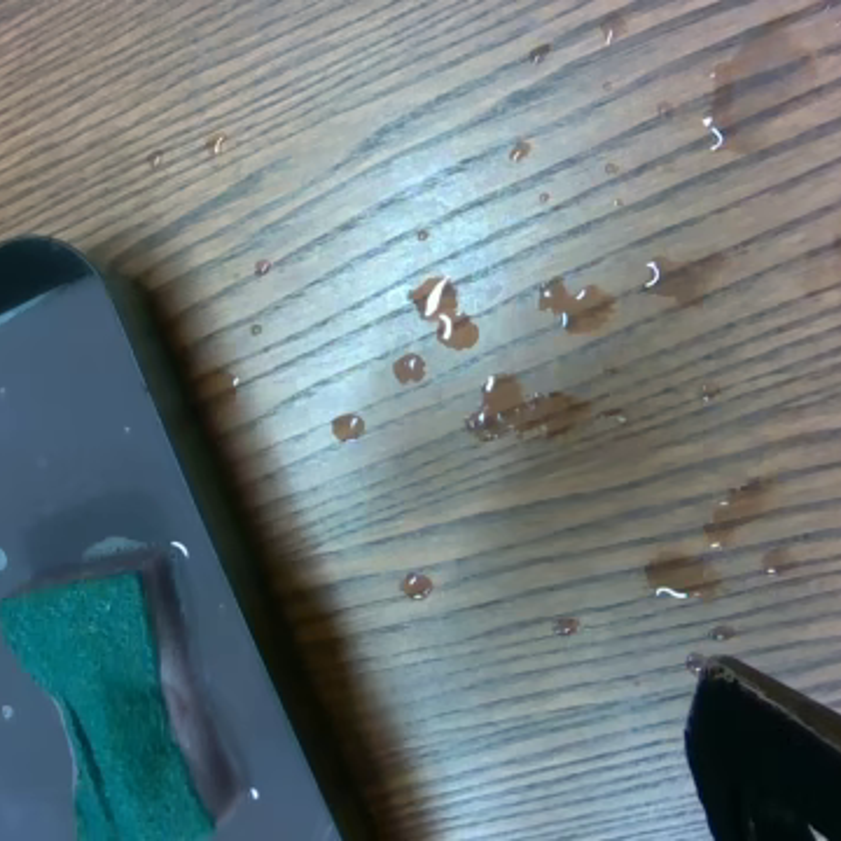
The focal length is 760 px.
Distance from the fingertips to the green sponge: 7.1 inches.
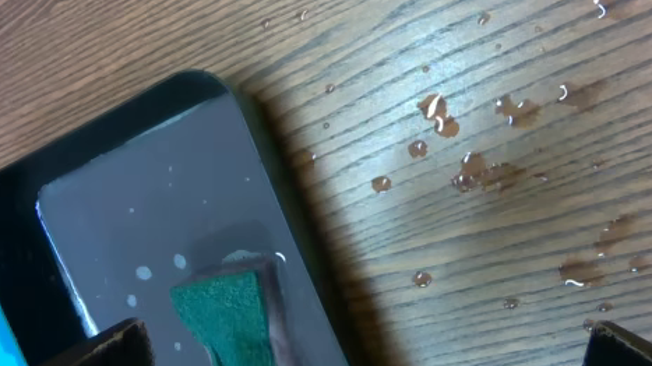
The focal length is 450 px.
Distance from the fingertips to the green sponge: 6.3 inches.
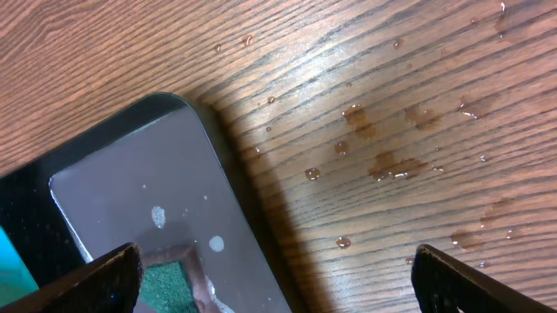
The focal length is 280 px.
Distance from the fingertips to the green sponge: 6.2 inches.
